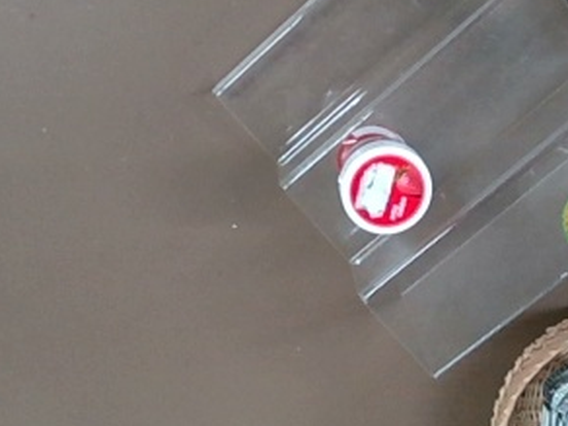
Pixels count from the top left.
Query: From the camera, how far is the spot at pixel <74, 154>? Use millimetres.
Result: About 617 mm
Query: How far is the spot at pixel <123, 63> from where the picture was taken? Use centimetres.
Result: About 59.6 cm
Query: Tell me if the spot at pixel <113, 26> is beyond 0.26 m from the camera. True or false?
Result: True
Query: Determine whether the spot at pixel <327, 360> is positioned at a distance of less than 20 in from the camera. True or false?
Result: False
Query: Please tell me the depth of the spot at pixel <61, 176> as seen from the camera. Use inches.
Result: About 24.5 in
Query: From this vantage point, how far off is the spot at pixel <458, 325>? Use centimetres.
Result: About 59.3 cm
